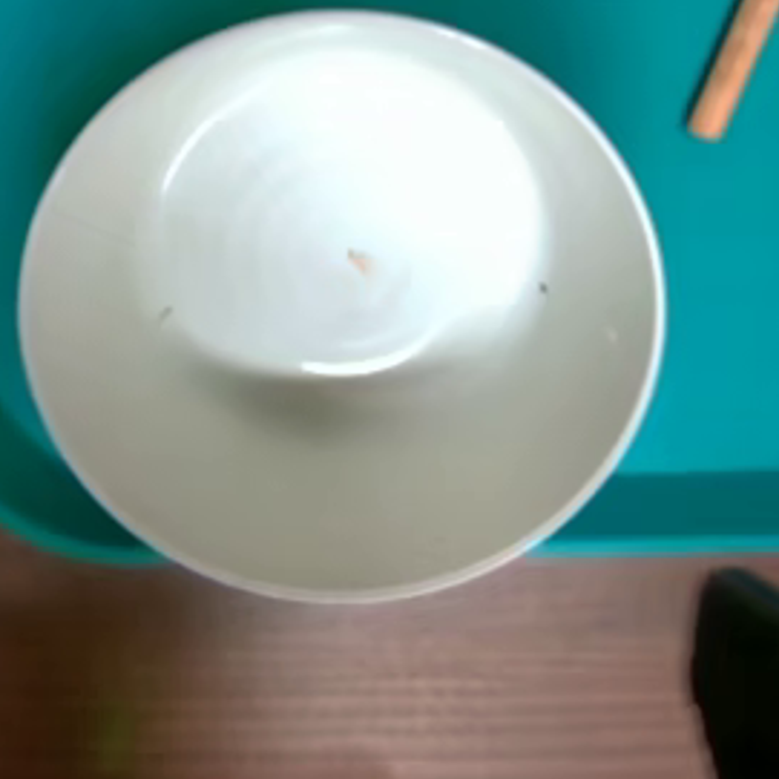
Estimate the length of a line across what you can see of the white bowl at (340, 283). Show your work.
Real size ≈ 11.7 cm
Opposite edges: (21, 306), (662, 306)
Size in pixels = 662 − 21 = 641 px
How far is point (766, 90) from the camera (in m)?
0.199
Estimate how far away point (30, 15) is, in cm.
19.9
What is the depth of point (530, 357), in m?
0.210
